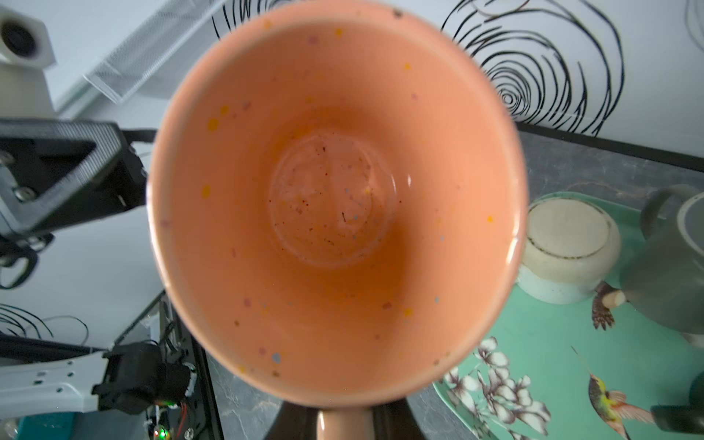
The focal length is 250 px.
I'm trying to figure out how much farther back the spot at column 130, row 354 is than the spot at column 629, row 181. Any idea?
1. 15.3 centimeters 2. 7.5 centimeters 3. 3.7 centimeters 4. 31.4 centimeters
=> 2
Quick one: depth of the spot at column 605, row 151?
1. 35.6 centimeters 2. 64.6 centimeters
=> 1
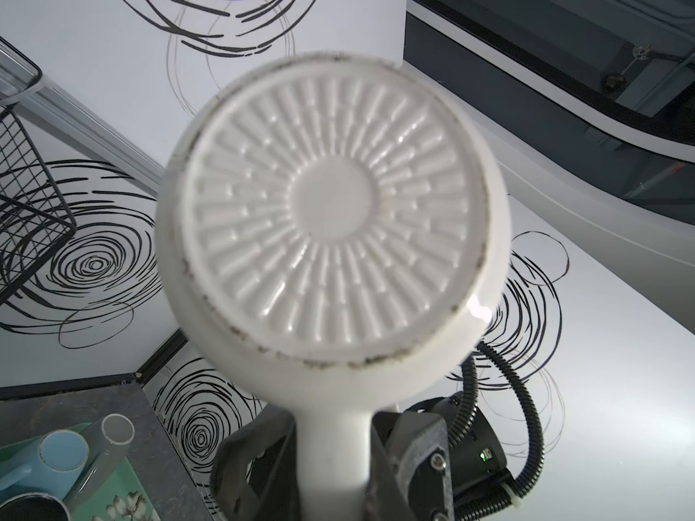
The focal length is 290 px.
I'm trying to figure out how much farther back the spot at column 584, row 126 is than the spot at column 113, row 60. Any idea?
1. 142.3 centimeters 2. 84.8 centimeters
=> 1
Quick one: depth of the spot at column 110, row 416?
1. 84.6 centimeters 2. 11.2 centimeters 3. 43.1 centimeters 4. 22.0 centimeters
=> 3
